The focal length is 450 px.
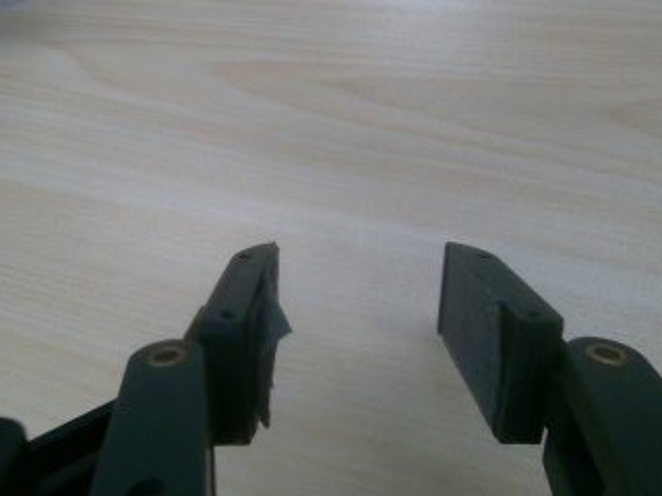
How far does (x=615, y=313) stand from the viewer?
0.423 ft

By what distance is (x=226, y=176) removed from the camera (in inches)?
6.44

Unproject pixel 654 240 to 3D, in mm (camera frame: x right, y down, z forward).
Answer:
(95, -2, 134)

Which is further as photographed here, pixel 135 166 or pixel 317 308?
pixel 135 166

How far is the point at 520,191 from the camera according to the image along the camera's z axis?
0.15 metres

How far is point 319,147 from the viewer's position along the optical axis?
0.16 metres

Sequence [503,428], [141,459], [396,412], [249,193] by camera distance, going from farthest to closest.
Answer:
1. [249,193]
2. [396,412]
3. [503,428]
4. [141,459]

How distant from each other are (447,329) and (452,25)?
0.406ft

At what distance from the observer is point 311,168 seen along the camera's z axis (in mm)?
160

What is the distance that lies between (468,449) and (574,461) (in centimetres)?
6.1

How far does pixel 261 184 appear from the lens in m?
0.16

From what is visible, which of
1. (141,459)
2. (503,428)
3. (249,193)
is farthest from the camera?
(249,193)

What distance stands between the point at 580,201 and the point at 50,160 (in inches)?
7.73

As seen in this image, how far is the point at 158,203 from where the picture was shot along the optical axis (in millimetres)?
164

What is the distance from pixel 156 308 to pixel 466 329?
104mm

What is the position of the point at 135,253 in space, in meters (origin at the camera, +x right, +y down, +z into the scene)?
(-0.070, 0.002, 0.158)

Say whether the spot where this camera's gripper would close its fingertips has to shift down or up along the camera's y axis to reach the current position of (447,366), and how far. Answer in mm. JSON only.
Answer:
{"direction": "down", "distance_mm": 28}

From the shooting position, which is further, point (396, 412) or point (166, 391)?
point (396, 412)

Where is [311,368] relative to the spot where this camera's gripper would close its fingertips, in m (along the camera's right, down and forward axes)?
(-0.012, 0.030, 0.023)

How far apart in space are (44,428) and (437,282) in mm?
133

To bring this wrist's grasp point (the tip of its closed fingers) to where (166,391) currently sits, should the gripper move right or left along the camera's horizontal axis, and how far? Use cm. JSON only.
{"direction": "left", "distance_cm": 2.8}

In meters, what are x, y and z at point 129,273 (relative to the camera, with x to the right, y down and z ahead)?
(-0.071, 0.009, 0.155)

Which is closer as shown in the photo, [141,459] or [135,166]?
[141,459]

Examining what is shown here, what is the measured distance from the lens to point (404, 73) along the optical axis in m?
0.17

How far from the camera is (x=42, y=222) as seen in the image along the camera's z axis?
16.9cm

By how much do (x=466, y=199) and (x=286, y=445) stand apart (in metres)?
0.09

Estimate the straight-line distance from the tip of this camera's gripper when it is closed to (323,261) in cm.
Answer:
3.5
